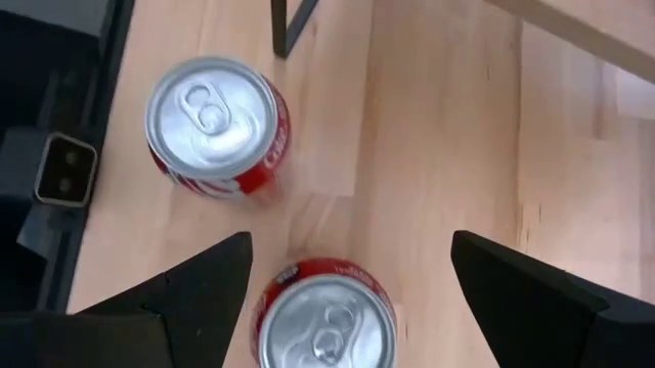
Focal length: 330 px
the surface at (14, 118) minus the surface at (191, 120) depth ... 3.9 in.
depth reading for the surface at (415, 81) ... 11.1 in.
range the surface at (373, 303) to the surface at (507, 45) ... 11.0 in.
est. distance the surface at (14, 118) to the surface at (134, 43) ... 3.9 in.
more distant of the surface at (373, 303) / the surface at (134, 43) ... The surface at (134, 43).
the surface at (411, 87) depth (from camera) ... 11.0 in.
